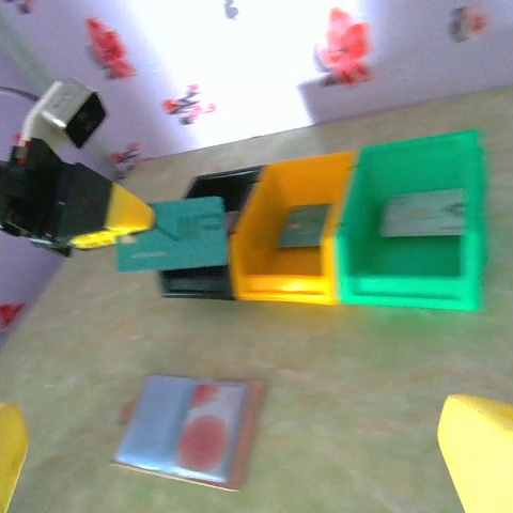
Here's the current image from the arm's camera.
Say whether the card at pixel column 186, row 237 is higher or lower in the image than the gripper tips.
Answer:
Higher.
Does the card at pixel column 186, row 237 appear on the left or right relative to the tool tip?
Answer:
Left.
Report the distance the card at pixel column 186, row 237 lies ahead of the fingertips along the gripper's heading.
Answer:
0.233 m.
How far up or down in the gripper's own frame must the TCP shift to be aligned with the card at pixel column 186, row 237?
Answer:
0.050 m down.
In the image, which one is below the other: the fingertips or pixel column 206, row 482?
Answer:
Pixel column 206, row 482.
